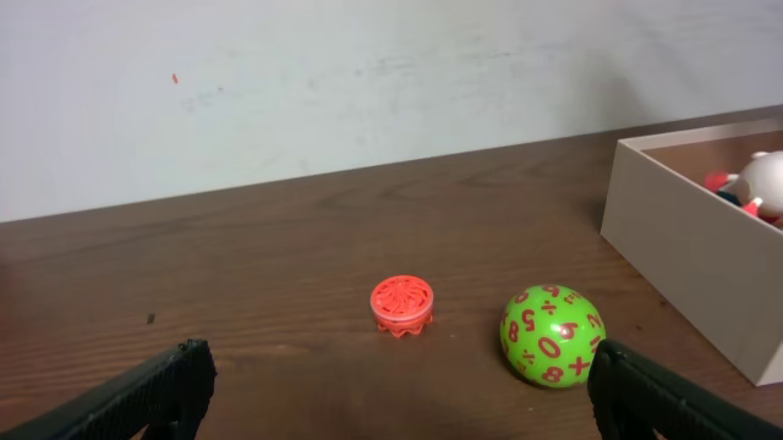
After the orange disc and the ball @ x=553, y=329 trade places, the orange disc ends up on which side of where it started in the image, left or right?
Answer: right
To stack the ball on top of the orange disc, which way across the picture must the ball be moved, left or right?
Answer: left
